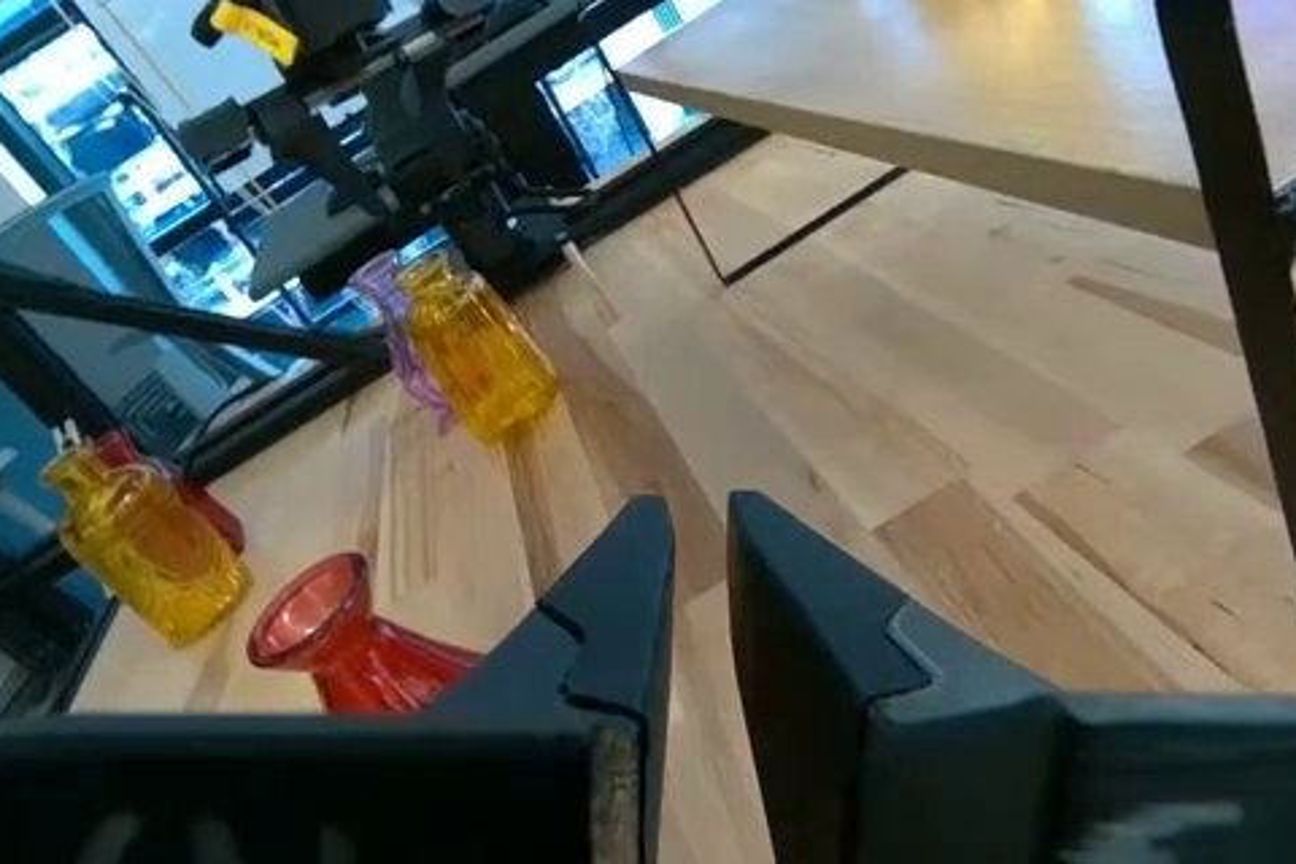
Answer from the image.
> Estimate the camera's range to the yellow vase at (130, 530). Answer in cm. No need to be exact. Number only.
50
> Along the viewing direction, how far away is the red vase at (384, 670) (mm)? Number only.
267
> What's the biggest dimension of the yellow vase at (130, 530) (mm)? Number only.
131
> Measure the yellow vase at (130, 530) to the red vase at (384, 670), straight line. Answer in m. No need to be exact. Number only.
0.32
